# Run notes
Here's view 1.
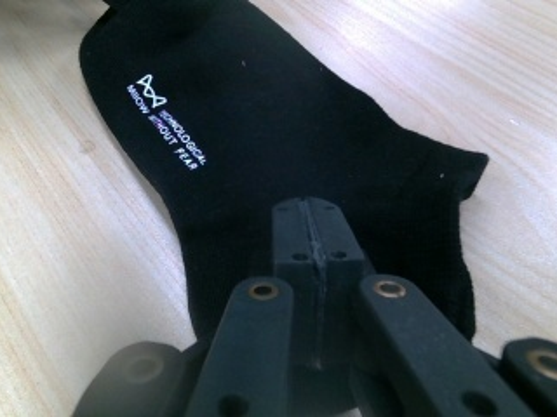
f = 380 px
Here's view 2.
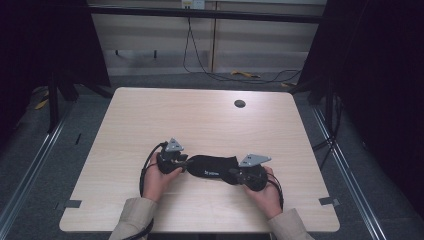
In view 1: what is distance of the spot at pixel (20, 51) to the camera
6.5 inches.
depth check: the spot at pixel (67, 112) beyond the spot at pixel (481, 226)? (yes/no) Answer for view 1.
Yes.
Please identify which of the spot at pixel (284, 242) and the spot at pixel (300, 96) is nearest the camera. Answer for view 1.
The spot at pixel (284, 242).
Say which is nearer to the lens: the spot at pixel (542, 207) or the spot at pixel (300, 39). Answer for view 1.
The spot at pixel (542, 207).
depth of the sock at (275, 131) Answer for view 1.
4.9 inches.
